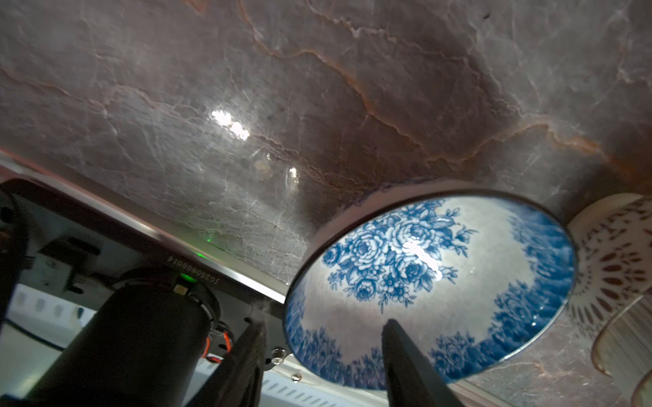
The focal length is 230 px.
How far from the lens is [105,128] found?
107mm

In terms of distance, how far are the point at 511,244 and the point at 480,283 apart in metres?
0.03

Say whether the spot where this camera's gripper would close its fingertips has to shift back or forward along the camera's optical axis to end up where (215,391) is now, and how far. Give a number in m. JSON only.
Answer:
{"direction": "back", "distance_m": 0.034}

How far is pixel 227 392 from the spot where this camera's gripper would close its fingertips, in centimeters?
4.2

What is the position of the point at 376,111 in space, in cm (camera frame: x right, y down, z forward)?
(2.5, -4.0, 10.8)

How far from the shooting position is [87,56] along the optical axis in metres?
0.09

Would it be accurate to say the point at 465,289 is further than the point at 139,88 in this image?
Yes

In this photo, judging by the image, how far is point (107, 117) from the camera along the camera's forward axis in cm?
10.5

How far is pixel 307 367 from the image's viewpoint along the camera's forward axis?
0.11 m

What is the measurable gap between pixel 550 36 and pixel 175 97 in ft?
0.54

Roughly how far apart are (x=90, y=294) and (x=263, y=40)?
0.605 feet

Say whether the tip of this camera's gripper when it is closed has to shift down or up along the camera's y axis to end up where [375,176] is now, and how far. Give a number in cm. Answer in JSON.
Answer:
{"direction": "up", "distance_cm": 6.4}

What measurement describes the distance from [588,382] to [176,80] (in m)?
0.46

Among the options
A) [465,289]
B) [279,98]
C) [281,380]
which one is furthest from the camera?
[281,380]

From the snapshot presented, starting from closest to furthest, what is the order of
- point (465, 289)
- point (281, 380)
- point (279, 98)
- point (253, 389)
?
point (253, 389) < point (279, 98) < point (465, 289) < point (281, 380)

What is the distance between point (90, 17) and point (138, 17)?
0.02 meters

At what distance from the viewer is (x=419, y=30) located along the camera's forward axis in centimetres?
9.3

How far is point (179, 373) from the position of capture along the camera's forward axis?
0.394 feet

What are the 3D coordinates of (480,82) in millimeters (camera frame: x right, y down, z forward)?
(71, -51, 104)

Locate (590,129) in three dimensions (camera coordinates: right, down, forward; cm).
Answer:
(13.6, -3.5, 11.6)

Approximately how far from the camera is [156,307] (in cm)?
14.6

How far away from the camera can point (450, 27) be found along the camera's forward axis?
0.09m

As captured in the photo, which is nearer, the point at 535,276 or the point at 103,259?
the point at 535,276

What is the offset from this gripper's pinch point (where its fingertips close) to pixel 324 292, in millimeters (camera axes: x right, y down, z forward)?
(0, -3, 34)

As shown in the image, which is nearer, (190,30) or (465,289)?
(190,30)

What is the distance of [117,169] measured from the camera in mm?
117
